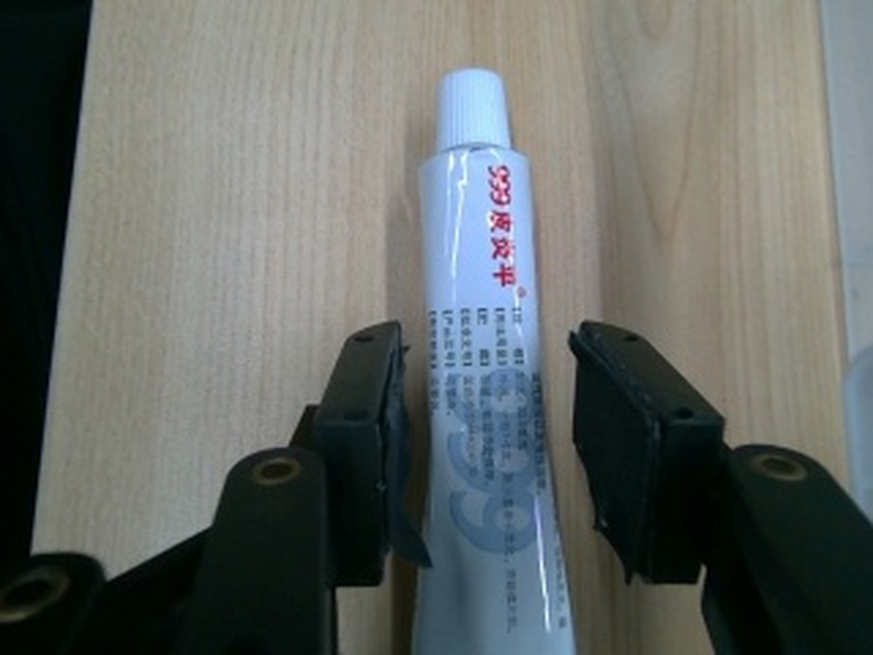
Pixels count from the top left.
Checking: how far is the tube at (492, 590) from my camera right now (mm)?
That's 101 millimeters.
What gripper opening do I need for the white screw cap at (473, 91) (mm)?
I'd say 12 millimeters.
Depth estimate for the white screw cap at (473, 91), please. I need it in mm.
I'd say 112 millimeters.
